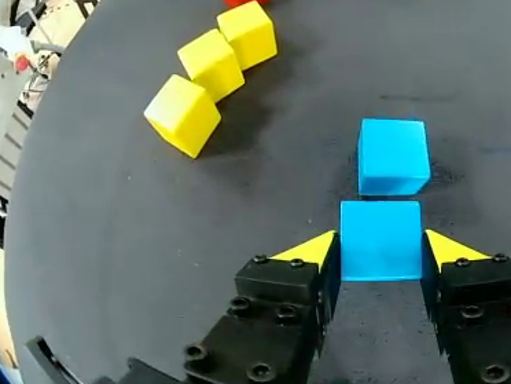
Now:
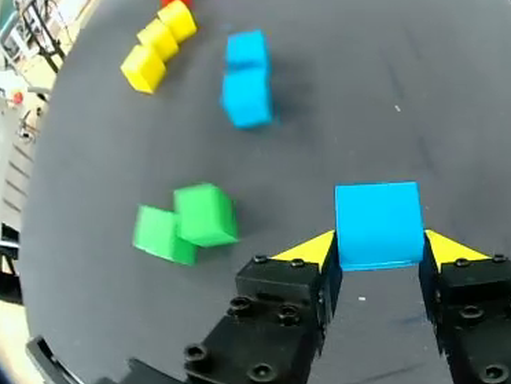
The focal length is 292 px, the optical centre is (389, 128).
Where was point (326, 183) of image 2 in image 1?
hidden
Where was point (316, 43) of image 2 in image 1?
[478, 136]
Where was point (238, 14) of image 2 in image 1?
[348, 44]
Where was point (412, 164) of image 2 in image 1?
out of view
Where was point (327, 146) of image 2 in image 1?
hidden
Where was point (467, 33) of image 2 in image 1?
out of view
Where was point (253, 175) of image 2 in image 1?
[391, 356]
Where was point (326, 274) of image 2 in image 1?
on the gripper
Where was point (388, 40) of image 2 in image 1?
out of view
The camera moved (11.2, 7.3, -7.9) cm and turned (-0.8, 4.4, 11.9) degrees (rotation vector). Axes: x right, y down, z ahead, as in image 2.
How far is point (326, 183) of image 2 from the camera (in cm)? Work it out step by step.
In image 1: hidden, so can't triangulate
Depth ≈ 19.4 cm
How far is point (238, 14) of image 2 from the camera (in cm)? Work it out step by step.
In image 1: (348, 44)
Lens distortion: too large to triangulate
Depth ≈ 27.5 cm
